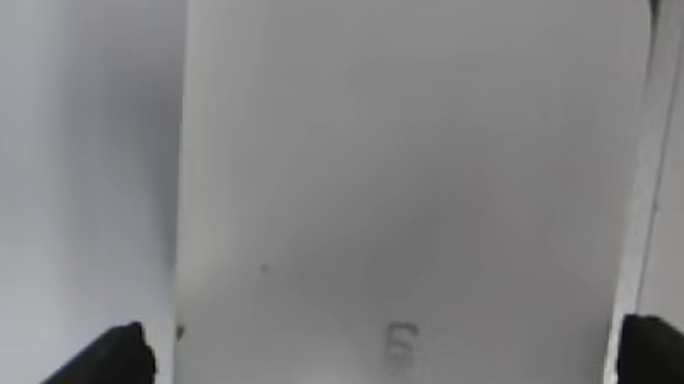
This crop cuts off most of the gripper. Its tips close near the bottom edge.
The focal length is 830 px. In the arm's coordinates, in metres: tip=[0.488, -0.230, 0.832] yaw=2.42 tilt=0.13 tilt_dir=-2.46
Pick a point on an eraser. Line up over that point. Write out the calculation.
Eraser: at (406, 250)
Spot straight below the gripper: (381, 356)
Gap right in the picture ~ 0.004 m
Gap up in the picture ~ 0.017 m
Picture right, in the arm's axes = (cos(yaw), sin(yaw)) = (cos(2.42), sin(2.42)) = (-0.751, 0.661)
Picture up, in the arm's axes = (-sin(yaw), cos(yaw)) = (-0.661, -0.751)
Move = gap right * picture right + gap up * picture up = 0.004 * (-0.751, 0.661) + 0.017 * (-0.661, -0.751) = (-0.014, -0.010) m
Target = tip + move = (0.488, -0.230) + (-0.014, -0.010) = (0.474, -0.240) m
Distance to move = sqrt((-0.014)**2 + (-0.010)**2) = 0.017 m
Lined up to begin with (within 0.02 m)? 0.017 < 0.02, so yes
